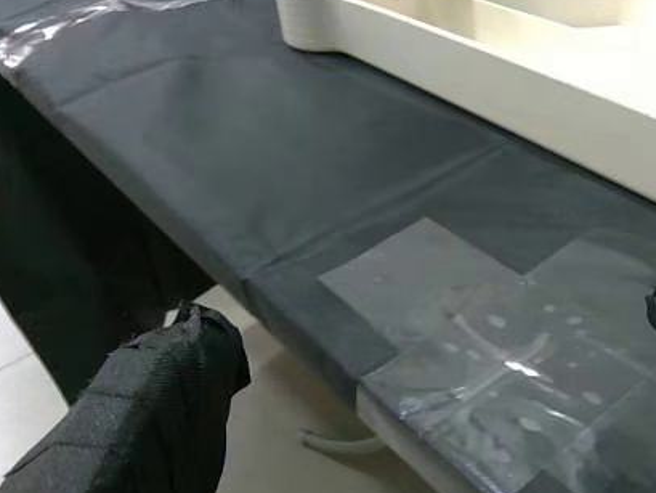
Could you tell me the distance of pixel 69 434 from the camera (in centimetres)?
7.2

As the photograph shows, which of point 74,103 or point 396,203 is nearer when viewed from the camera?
point 396,203

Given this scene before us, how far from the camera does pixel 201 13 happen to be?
495 millimetres

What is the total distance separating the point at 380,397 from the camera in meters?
0.216

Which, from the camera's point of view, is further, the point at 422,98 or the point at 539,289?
the point at 422,98

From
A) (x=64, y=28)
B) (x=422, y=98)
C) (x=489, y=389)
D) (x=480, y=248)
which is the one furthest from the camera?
(x=64, y=28)

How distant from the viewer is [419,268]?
0.841 ft

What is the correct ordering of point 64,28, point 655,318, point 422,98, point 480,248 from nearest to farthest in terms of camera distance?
point 655,318
point 480,248
point 422,98
point 64,28

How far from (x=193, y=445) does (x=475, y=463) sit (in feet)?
0.411

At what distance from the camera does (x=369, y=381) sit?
0.221 metres

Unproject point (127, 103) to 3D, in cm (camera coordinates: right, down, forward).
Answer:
(-11.5, -8.3, 39.9)

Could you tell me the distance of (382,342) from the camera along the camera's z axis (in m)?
0.231

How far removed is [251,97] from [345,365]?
208mm

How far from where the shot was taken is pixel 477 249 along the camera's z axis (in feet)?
0.855

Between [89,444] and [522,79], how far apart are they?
28.3 cm

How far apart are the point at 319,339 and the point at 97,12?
38.6cm

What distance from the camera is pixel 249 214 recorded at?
0.301 m

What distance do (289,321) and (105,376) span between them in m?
0.174

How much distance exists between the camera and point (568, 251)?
0.826 feet

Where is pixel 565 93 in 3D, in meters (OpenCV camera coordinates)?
(0.108, -0.069, 0.287)

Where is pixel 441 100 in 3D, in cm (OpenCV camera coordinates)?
(6.6, -8.2, 36.8)

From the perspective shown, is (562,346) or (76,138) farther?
(76,138)

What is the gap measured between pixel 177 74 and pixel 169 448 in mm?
368
